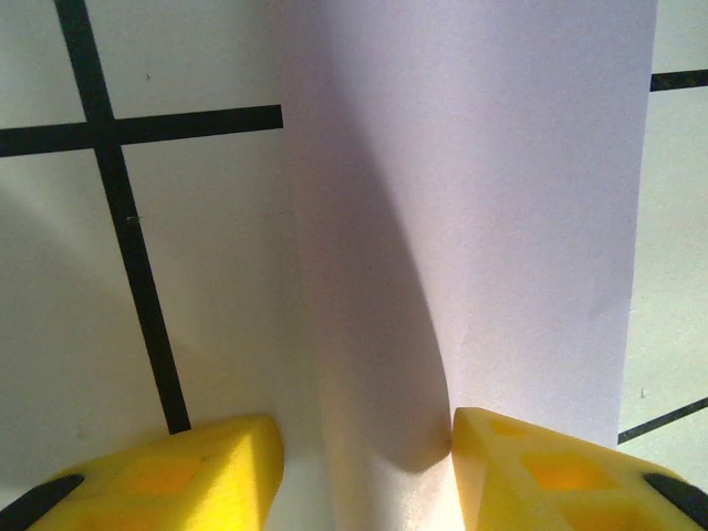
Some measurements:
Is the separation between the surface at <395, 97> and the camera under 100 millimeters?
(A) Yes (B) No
A
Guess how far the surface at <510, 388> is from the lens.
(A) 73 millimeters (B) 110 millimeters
B
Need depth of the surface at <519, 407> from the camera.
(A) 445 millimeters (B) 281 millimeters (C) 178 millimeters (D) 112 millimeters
D
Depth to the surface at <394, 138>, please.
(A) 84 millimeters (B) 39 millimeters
A
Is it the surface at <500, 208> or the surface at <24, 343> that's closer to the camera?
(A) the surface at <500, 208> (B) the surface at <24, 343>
B
